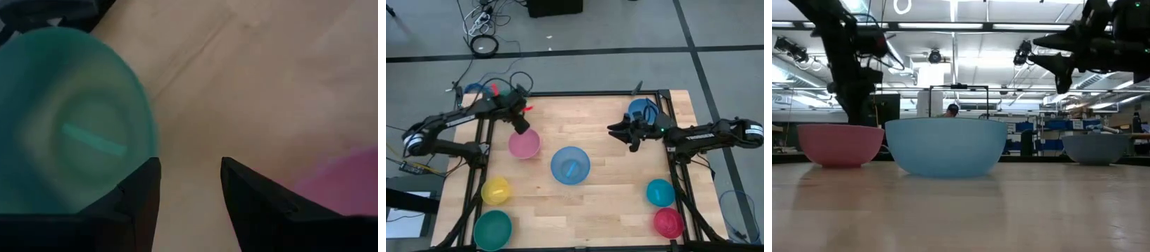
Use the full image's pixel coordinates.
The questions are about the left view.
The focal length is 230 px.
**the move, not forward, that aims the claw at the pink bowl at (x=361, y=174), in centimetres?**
Adjust 13.4cm to the right and 3.7cm down.

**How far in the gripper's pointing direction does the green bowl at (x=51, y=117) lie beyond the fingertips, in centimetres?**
Estimated 11.0cm.

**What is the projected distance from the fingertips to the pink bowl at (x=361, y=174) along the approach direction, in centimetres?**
It's 5.4cm.

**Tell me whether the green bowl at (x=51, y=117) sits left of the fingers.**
yes

